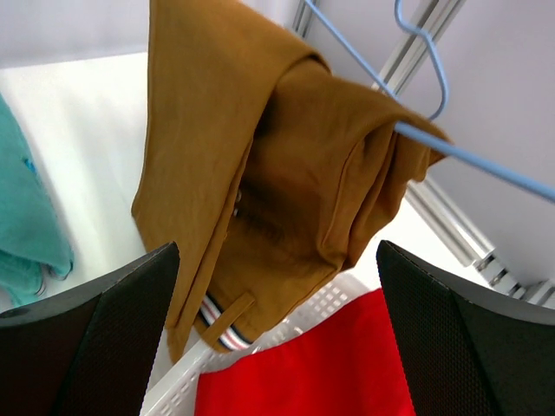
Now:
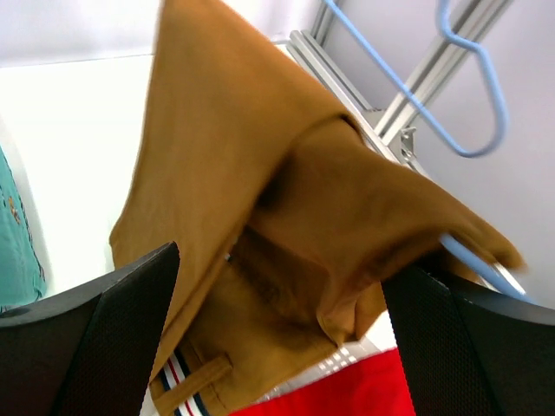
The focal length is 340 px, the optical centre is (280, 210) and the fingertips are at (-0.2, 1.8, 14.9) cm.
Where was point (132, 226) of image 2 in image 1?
[151, 195]
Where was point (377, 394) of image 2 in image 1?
[374, 323]
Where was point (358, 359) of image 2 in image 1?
[352, 298]
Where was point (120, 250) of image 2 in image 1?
[143, 219]
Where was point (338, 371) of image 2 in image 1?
[335, 312]
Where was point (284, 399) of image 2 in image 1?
[294, 342]
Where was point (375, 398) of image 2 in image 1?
[373, 325]
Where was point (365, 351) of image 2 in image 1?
[357, 291]
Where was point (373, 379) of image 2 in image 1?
[367, 311]
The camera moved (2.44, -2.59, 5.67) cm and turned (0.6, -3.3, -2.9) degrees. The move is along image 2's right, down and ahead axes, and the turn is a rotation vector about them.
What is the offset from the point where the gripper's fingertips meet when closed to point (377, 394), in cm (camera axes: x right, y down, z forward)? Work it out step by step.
Match in image 1: (374, 323)
Lens distortion: small
Without the rotation = (374, 323) rotated by (-0.6, 3.3, 2.9) degrees = (390, 334)
Parallax in y = 334 - 394 = -60 px
Pixels from centre = 334 - 210 = 124 px
Depth = (focal length * move down - pixels from centre * move ahead) / parallax = (340 * (-2.59) - 124 * 5.67) / (-60) = (-880.6 - 703.08) / (-60) = -1583.68 / (-60) = 26.4 cm
Right of the camera ≈ 7.6 cm
Down from the camera ≈ 14.5 cm
Offset = (right, down, depth) - fingertips = (7.6, 14.5, 26.4) - (-0.2, 1.8, 14.9) = (7.8, 12.7, 11.5) cm
Between the fingers? no
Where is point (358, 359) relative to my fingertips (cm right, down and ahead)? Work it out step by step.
Match in image 1: (352, 298)
Lens distortion: small
Without the rotation = (352, 298) rotated by (-0.6, 3.3, 2.9) degrees = (368, 307)
Parallax in y = 307 - 359 = -52 px
Pixels from centre = 307 - 210 = 97 px
Depth = (focal length * move down - pixels from centre * move ahead) / parallax = (340 * (-2.59) - 97 * 5.67) / (-52) = (-880.6 - 549.99) / (-52) = -1430.59 / (-52) = 27.5 cm
Right of the camera = (x - centre x) * depth / focal length = (358 - 280) * 27.5 / 340 = 6.3 cm
Down from the camera = (y - centre y) * depth / focal length = (359 - 210) * 27.5 / 340 = 12.1 cm
Offset = (right, down, depth) - fingertips = (6.3, 12.1, 27.5) - (-0.2, 1.8, 14.9) = (6.5, 10.3, 12.6) cm
Between the fingers? no
